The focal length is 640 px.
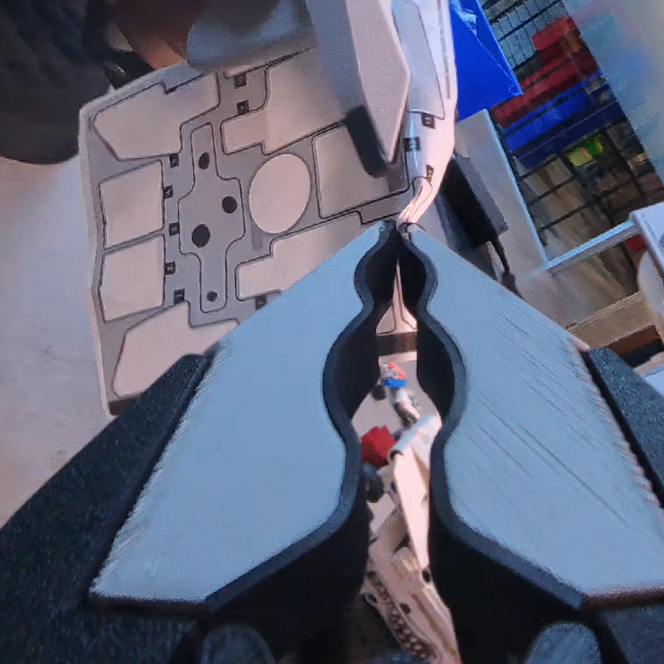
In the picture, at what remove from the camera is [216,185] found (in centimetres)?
16.9

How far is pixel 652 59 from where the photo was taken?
13.801 ft

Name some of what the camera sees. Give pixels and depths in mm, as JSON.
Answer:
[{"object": "sheet", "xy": [170, 218], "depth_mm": 173}]

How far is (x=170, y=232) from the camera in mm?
172

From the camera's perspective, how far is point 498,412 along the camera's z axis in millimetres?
84

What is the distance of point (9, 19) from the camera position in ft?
0.841

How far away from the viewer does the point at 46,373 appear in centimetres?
22.9

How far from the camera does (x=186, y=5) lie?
0.205 meters
